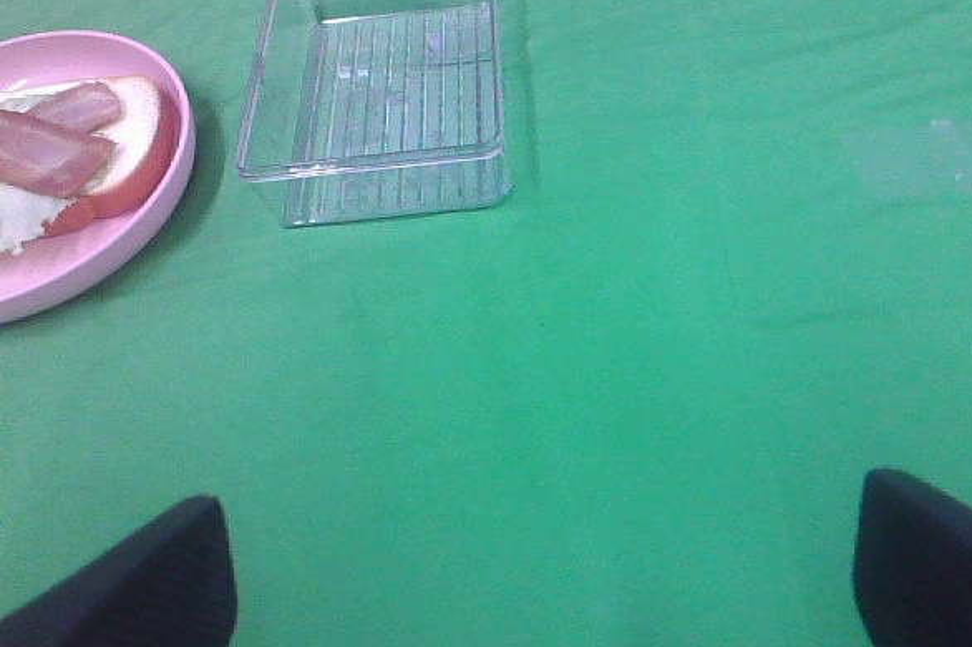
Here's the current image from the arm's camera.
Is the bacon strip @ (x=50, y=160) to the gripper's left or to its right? Left
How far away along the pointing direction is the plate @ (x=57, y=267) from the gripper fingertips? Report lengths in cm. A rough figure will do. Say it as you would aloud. Thirty-one centimetres
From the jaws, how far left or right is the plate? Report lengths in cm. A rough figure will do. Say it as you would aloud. Twenty-three centimetres left
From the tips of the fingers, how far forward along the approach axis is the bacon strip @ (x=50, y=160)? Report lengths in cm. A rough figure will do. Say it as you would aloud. Thirty-four centimetres
